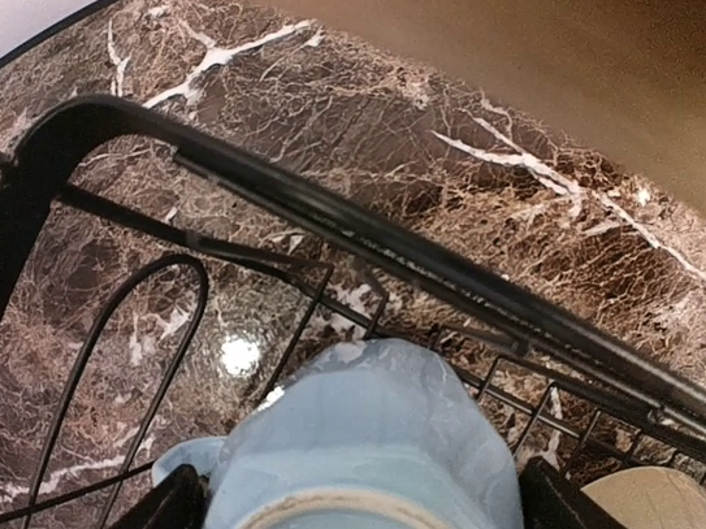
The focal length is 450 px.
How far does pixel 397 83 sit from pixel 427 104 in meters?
0.02

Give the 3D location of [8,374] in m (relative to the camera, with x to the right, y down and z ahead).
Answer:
(-0.223, 0.073, 0.224)

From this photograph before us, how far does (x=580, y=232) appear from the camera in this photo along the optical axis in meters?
0.20

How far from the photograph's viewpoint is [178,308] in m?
0.21

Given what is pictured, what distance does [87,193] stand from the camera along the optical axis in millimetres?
81

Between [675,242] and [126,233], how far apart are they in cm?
29.2

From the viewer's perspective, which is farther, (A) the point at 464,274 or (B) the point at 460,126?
(B) the point at 460,126

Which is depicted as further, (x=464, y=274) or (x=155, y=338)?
(x=155, y=338)

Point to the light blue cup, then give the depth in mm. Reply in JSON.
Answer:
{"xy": [363, 439], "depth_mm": 75}

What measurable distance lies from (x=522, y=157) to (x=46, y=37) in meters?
0.34

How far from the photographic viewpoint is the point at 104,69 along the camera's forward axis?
23.8cm

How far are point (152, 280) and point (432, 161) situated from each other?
154 millimetres

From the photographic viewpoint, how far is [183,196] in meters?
0.22

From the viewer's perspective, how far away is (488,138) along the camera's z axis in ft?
0.68

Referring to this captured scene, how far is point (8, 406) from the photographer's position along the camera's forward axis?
0.22 meters

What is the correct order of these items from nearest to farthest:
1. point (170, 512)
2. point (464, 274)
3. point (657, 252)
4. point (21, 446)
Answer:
point (464, 274)
point (170, 512)
point (657, 252)
point (21, 446)

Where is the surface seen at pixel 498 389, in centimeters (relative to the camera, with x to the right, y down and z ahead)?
(6.7, 5.8, 19.3)

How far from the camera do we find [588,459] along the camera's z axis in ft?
0.60
